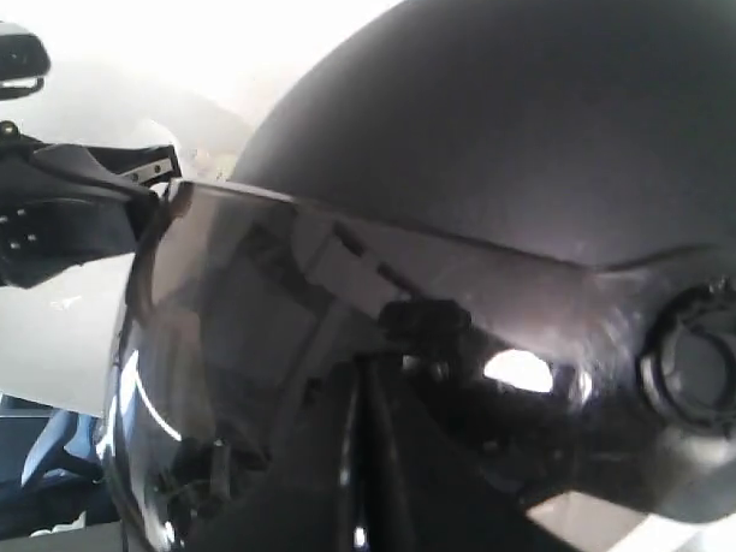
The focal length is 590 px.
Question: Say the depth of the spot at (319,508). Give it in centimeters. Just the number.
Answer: 7.0

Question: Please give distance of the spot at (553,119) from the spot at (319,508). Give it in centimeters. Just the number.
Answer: 10.1

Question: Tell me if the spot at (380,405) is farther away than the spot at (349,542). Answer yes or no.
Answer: yes

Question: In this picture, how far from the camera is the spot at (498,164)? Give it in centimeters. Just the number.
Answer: 13.3

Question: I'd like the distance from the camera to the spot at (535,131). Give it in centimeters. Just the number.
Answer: 13.4

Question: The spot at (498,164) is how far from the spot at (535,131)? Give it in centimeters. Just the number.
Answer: 1.1

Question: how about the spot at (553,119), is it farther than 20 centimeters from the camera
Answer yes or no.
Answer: no

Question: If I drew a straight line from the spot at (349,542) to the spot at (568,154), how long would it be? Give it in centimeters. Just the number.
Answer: 9.9

